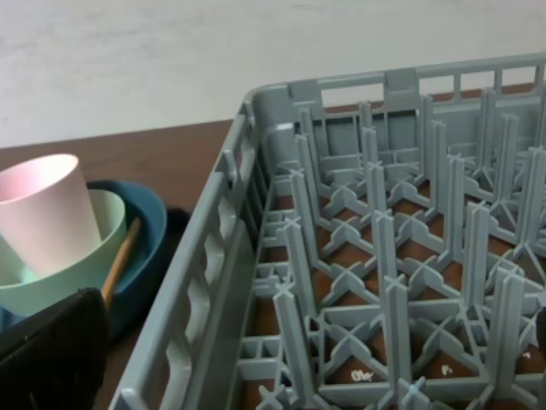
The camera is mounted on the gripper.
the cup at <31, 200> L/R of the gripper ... Left.
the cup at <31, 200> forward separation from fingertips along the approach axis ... 0.200 metres.
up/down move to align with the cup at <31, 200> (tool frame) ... Down 0.082 metres.
